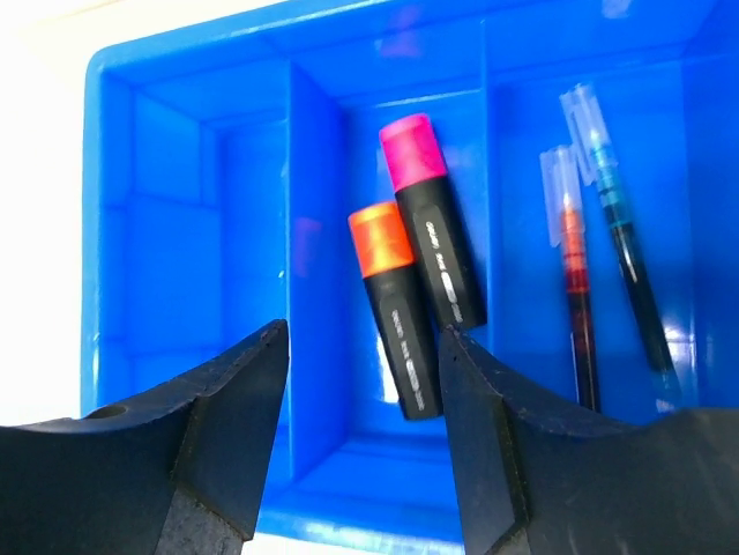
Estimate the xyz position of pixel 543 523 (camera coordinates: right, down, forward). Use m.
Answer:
(0.022, 0.034, 0.061)

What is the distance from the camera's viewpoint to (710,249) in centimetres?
17.3

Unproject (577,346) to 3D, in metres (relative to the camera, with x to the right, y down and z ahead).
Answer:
(0.087, 0.031, 0.197)

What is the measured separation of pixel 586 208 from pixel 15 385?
15.61 inches

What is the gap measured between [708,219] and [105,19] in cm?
38.3

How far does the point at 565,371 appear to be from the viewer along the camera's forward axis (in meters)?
0.205

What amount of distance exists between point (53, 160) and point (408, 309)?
0.953 feet

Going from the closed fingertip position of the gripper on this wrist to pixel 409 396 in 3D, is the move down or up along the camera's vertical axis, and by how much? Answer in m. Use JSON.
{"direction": "down", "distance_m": 0.038}

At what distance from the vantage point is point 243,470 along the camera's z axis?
10.3 cm

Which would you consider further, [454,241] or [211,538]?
[454,241]

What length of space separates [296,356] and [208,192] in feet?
0.412

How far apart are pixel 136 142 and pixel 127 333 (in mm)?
90

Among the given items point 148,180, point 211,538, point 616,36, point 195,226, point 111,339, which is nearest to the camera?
point 211,538

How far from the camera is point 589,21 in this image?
0.167 m

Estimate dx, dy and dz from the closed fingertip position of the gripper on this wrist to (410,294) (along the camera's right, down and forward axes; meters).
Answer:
(0.020, -0.010, 0.067)

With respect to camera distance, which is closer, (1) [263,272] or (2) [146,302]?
(2) [146,302]

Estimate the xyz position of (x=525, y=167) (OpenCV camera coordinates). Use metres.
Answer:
(0.069, -0.051, 0.214)

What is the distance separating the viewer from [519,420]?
7.1 cm

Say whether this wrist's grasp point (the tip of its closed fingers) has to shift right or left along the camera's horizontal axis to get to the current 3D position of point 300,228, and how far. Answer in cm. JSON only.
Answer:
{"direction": "left", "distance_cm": 2.9}

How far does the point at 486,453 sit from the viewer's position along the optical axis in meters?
0.083

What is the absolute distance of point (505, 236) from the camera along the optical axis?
0.215m

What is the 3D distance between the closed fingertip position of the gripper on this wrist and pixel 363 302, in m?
0.088

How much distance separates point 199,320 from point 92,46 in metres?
0.223

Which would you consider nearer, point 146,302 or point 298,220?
point 298,220

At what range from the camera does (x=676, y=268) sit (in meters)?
0.193

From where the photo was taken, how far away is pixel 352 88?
0.720 ft

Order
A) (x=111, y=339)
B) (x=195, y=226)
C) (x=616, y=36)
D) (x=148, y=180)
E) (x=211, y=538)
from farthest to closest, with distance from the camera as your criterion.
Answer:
(x=195, y=226) → (x=148, y=180) → (x=111, y=339) → (x=616, y=36) → (x=211, y=538)
